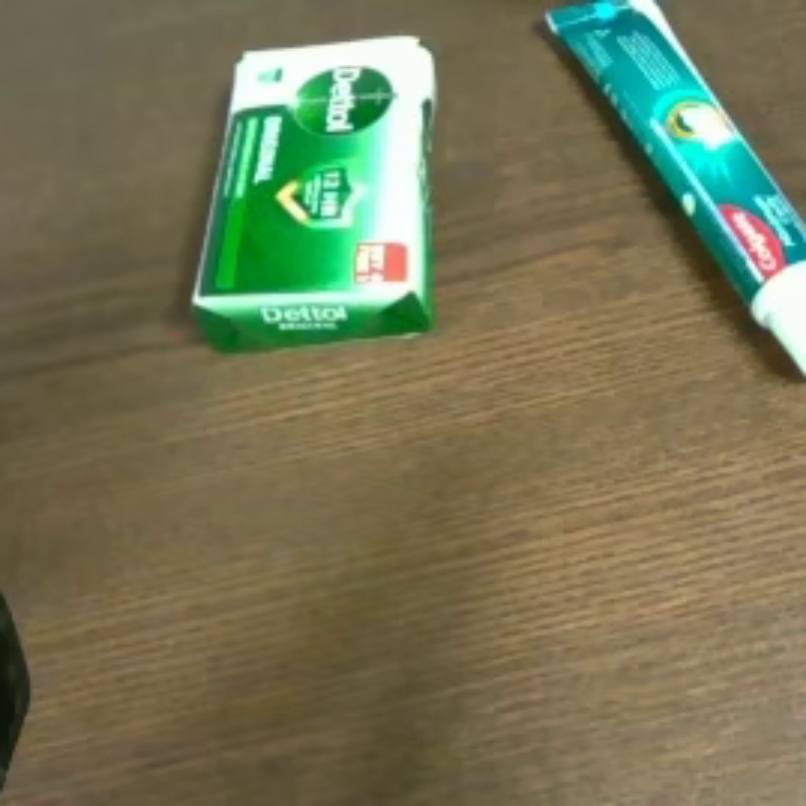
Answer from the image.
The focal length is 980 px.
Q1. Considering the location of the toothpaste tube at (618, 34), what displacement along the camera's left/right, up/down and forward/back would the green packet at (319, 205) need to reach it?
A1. right by 0.082 m / up by 0.056 m / forward by 0.046 m

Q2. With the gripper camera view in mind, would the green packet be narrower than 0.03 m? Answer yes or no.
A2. no

